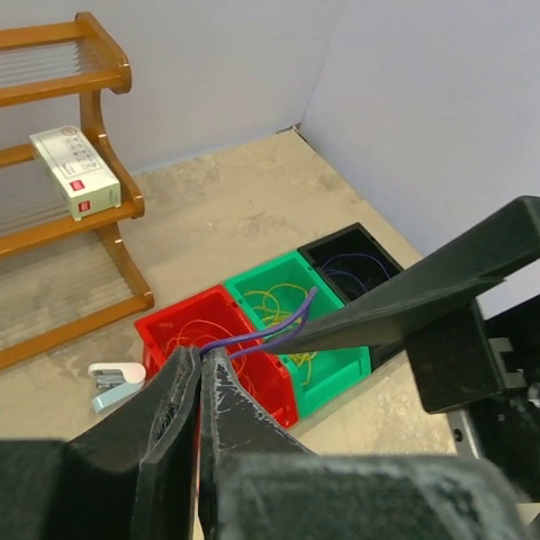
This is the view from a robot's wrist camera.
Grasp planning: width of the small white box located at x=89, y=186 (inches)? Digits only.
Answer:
2.2
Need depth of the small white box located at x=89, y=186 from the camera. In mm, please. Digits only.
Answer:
493
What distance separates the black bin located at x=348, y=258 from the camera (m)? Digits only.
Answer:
0.697
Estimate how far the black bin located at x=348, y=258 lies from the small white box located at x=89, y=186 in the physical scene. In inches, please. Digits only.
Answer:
15.0
